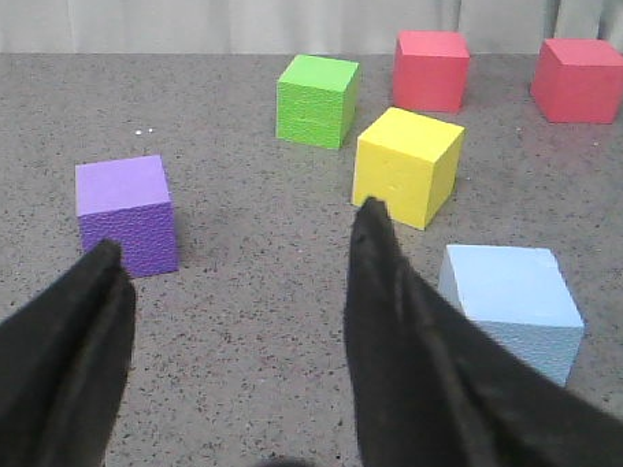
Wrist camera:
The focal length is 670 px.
Suppose the green cube located at 319,86 gets carried past the pink cube located at 581,80 to its far side. Would it go left or right across the image?
a. left b. right
b
The purple cube located at 123,200 should sit in the middle of the final image. Adding canvas is not allowed, only trimming: which side, left or right?
a. left b. right
b
Were the green cube located at 319,86 and the purple cube located at 123,200 swapped, would the camera then see the purple cube located at 123,200 to the left or right of the green cube located at 319,86?
a. left b. right
b
In a nearest-first ordering of the pink cube located at 581,80 and the resting block located at 511,289 by distance from the camera, would placing the resting block located at 511,289 second be wrong or correct?
a. correct b. wrong
b
